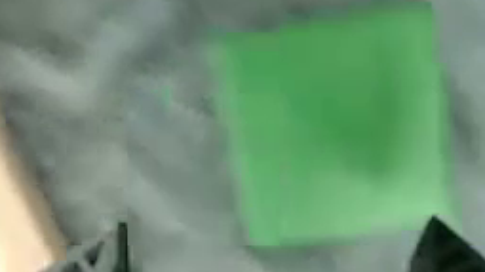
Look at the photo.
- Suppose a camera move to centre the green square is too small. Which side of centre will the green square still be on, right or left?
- right
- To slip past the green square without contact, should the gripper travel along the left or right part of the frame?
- left
